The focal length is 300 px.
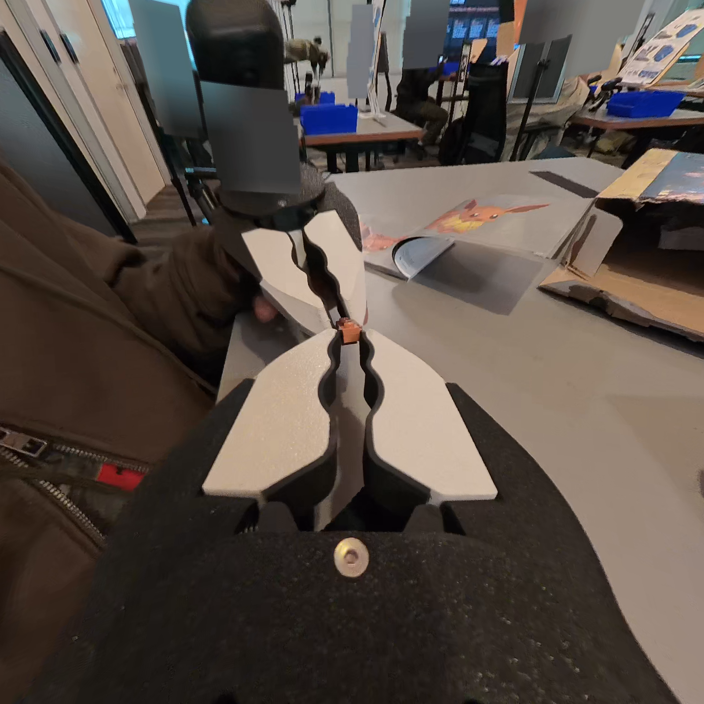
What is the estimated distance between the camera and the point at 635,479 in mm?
179

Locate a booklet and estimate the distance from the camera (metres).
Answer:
[476, 224], 0.292 metres

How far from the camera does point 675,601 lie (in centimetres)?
13.9

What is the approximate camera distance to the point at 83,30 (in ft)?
8.023

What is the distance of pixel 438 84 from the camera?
4.282 m

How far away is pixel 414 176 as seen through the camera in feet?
2.100

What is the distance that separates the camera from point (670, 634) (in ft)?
0.429

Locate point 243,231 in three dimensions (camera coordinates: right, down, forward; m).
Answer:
(-0.069, -0.076, 0.188)

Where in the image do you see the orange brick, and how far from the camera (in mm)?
[349,333], 139 mm

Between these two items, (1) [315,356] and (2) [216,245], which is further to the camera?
(2) [216,245]

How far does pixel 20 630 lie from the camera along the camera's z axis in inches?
5.99

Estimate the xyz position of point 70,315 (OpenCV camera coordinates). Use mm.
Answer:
(-208, -27, 218)

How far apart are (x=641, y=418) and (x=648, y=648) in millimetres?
137

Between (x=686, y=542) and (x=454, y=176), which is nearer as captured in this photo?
(x=686, y=542)

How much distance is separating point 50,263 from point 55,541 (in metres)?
0.200

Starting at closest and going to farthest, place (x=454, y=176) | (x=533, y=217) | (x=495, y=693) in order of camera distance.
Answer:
(x=495, y=693), (x=533, y=217), (x=454, y=176)

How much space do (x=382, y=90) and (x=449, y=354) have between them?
530.9cm

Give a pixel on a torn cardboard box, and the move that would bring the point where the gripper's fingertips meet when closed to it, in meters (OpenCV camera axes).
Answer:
(647, 244), offset (0.386, -0.132, 0.241)

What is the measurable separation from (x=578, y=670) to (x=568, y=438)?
198 mm

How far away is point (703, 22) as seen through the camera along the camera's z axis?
174.6cm
